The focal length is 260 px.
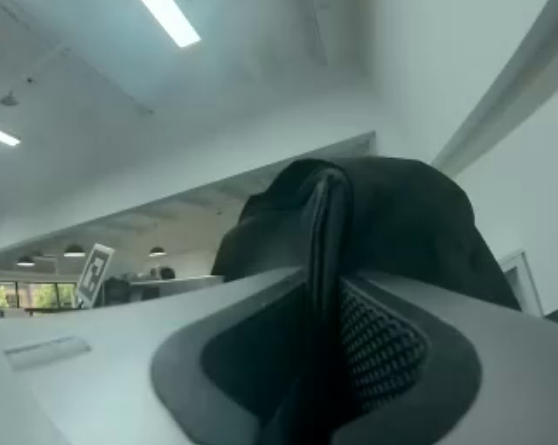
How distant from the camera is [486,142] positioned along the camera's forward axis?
109.8 cm

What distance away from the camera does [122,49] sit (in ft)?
6.492

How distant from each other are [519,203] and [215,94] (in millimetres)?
3102

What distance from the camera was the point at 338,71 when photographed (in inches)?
97.61

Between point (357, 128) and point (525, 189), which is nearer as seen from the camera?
point (525, 189)

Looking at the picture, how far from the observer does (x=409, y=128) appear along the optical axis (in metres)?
1.817

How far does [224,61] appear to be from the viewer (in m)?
2.409

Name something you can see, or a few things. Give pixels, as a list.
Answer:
- bag [378,210]
- strap [317,281]

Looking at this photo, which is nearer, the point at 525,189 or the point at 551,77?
the point at 551,77

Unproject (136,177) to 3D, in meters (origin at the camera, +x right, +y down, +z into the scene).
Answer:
(-1.834, -0.490, 3.223)

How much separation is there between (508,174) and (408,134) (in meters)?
1.054

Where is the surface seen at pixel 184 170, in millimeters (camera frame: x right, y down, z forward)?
(-1112, -564, 3014)

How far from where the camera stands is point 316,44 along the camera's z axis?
91.10 inches

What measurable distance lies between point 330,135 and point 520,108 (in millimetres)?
1923

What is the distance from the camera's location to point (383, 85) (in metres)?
2.021

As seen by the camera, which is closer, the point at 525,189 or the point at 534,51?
the point at 534,51

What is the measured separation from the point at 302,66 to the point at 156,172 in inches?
85.21

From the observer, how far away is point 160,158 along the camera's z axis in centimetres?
310.5
